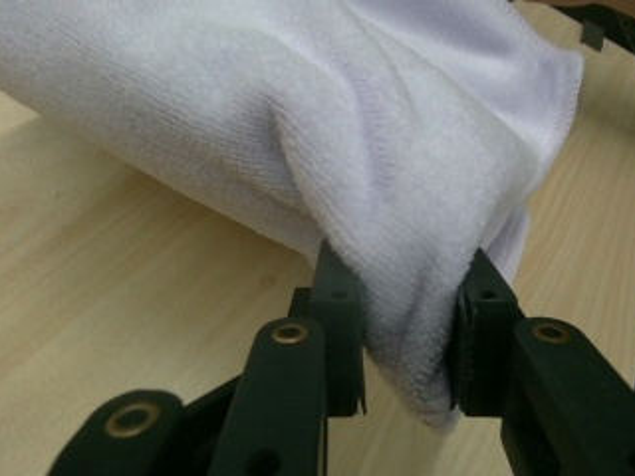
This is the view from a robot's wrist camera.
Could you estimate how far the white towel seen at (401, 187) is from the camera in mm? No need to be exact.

Roughly 90 millimeters.

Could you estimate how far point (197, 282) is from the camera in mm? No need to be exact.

Roughly 165 millimeters.

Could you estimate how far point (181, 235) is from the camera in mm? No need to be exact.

Roughly 175 millimeters.

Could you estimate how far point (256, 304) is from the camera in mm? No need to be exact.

Roughly 165 millimeters.

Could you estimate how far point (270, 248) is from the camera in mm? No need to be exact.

Roughly 180 millimeters.

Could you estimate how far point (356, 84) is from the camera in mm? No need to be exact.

Roughly 96 millimeters.

